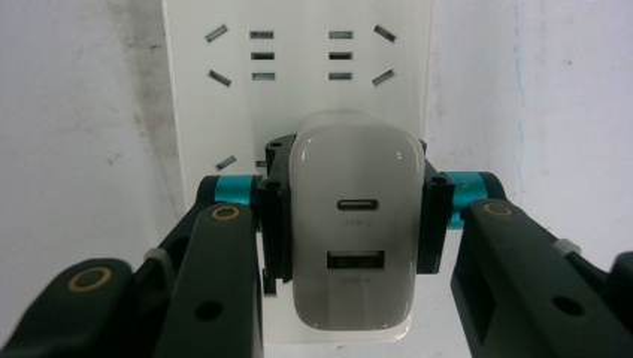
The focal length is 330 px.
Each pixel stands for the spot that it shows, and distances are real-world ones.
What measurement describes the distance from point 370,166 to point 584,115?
0.122 m

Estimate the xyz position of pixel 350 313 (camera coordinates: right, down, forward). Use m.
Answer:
(0.010, 0.039, 0.092)

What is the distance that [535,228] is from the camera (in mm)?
70

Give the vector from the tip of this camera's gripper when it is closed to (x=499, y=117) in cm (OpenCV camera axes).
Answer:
(7.1, -3.3, 2.8)

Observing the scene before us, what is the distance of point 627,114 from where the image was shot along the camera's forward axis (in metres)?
0.141

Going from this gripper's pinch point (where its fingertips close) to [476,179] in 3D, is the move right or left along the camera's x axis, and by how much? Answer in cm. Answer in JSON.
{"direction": "right", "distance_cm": 3.7}

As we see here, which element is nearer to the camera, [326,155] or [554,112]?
[326,155]

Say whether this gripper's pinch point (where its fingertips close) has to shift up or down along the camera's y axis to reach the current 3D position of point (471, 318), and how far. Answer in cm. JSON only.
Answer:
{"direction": "down", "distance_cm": 2.5}

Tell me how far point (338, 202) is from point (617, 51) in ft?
0.468

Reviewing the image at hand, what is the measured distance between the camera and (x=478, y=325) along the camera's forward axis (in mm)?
70

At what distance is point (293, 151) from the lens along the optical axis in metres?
0.084

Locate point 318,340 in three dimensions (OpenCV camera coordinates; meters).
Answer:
(0.001, 0.062, 0.123)

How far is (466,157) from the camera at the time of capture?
0.474 feet

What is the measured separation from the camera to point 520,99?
0.455 ft

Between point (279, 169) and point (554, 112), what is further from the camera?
point (554, 112)

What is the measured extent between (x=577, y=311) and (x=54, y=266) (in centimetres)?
19.6

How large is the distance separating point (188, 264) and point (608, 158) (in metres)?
0.180

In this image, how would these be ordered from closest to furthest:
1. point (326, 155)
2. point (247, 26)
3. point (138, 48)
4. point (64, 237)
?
1. point (326, 155)
2. point (247, 26)
3. point (138, 48)
4. point (64, 237)

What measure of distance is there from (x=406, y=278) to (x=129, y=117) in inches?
4.96

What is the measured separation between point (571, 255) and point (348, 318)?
0.185ft

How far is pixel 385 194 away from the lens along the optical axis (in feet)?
0.276

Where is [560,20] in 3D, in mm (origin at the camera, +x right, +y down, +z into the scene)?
(99, -64, 131)

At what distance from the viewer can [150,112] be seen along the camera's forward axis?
0.446ft

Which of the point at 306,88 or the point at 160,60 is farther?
the point at 160,60

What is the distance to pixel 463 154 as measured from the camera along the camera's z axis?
0.144 meters

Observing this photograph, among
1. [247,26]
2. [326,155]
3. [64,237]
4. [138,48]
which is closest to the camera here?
[326,155]

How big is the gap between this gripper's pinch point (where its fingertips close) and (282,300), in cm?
4.4
